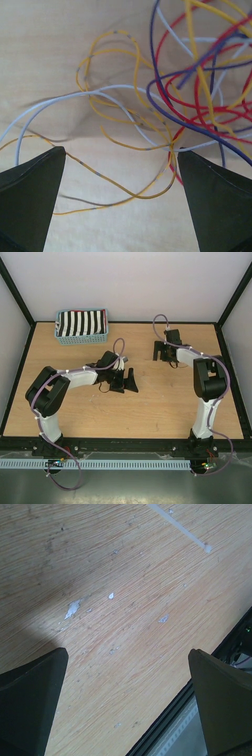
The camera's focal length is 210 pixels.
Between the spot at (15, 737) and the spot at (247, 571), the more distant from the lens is the spot at (247, 571).
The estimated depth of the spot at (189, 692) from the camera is 14.6 in.
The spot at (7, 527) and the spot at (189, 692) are 14.1 in apart.
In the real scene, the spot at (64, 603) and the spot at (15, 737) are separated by 3.5 in, point to point.
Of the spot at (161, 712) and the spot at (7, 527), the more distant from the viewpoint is the spot at (161, 712).
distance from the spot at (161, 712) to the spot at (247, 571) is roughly 10.9 in
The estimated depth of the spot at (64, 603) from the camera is 5.7 in.
